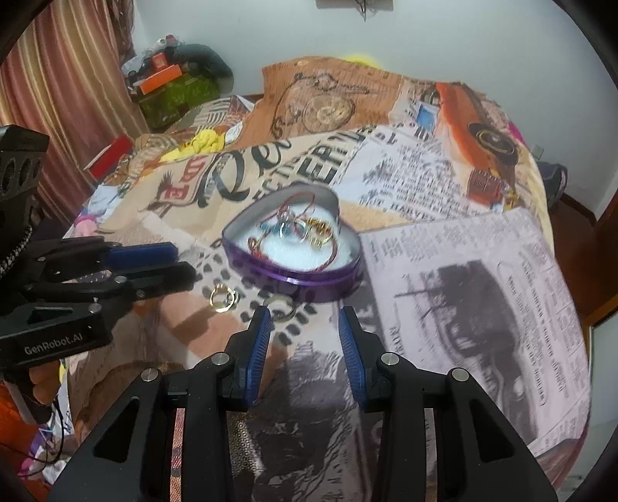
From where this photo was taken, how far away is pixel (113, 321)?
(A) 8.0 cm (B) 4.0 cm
(A) 8.0 cm
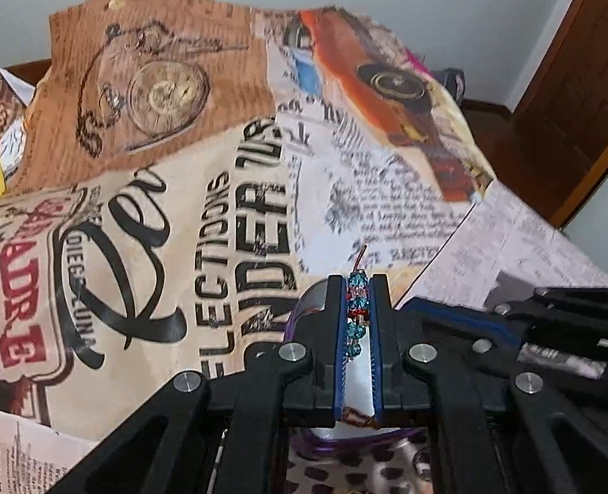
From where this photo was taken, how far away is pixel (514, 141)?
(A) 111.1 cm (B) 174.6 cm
(B) 174.6 cm
